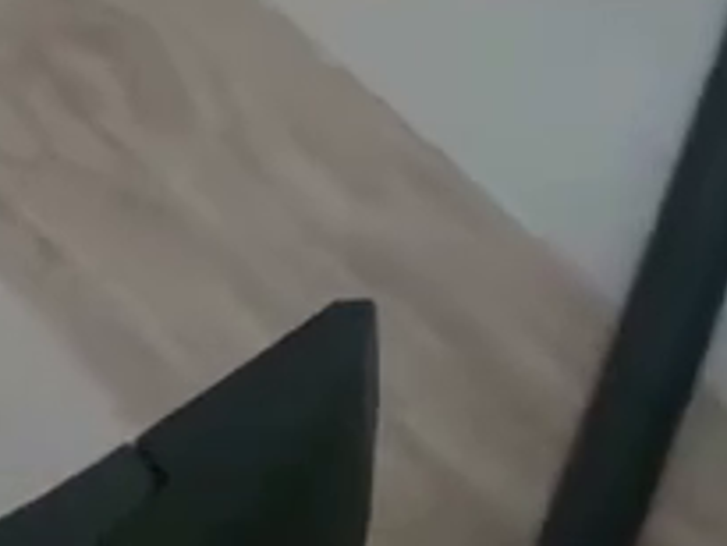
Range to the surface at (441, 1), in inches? 5.4 in from the camera.
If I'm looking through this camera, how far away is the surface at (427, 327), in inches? I'd estimate 5.3 in.
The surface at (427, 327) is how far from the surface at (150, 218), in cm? That's roughly 3.6 cm.
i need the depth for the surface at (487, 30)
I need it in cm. About 13.6 cm.
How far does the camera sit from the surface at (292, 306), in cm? 13.7 cm or so.
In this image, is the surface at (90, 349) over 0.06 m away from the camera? Yep.
